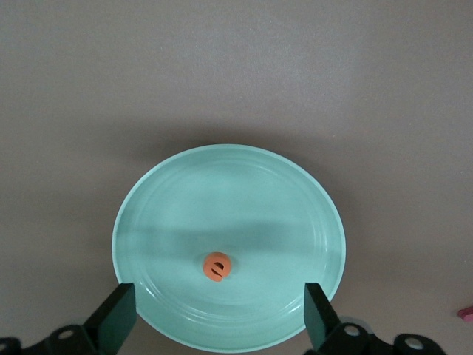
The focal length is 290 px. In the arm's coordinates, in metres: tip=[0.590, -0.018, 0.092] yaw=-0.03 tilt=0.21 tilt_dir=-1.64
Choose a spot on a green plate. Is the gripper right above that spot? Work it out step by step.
Green plate: pixel (230, 192)
Going straight down, the gripper lands at: (228, 218)
Offset right in the image: about 0.003 m
Offset up in the image: about 0.024 m
Image right, in the arm's axes = (cos(yaw), sin(yaw)) = (cos(-0.03), sin(-0.03)) = (1.000, -0.030)
Image up, in the arm's axes = (-sin(yaw), cos(yaw)) = (0.030, 1.000)
Move = offset right * image right + offset up * image up = 0.003 * (1.000, -0.030) + 0.024 * (0.030, 1.000) = (0.004, 0.024) m
New position = tip + move = (0.590, -0.018) + (0.004, 0.024) = (0.594, 0.006) m
Distance to move = sqrt(0.004^2 + 0.024^2) = 0.024 m
Lined up (within 0.02 m)? 0.024 >= 0.02, so no
